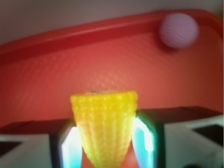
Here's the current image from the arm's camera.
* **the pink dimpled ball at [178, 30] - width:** 44 millimeters.
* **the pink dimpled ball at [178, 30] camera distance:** 121 millimeters.
